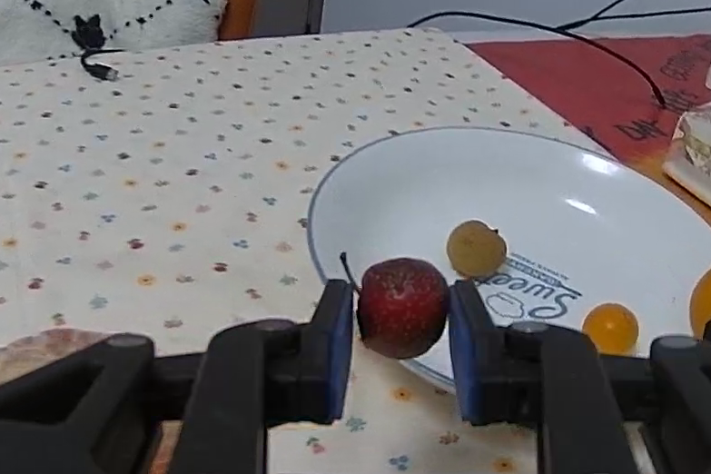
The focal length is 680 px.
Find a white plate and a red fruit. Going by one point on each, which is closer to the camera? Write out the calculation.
White plate: pixel (591, 232), depth ≈ 36.5 cm
Red fruit: pixel (404, 293), depth ≈ 14.6 cm
Compare the depths: 14.6 < 36.5
Answer: red fruit
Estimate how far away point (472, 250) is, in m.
0.317
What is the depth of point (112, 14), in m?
0.805
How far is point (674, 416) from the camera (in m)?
0.080
